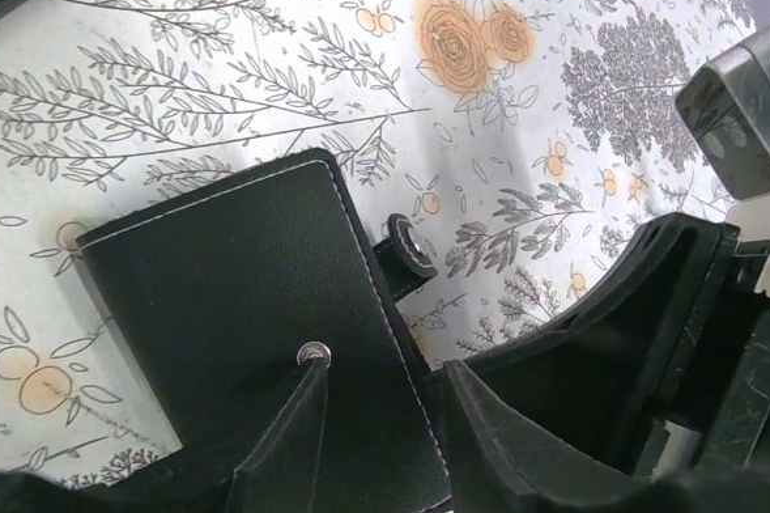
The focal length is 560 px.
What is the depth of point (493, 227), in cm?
25.3
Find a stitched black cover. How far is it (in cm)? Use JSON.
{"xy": [234, 275], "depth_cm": 14.6}
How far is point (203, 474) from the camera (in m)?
0.075
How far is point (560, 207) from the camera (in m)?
0.284
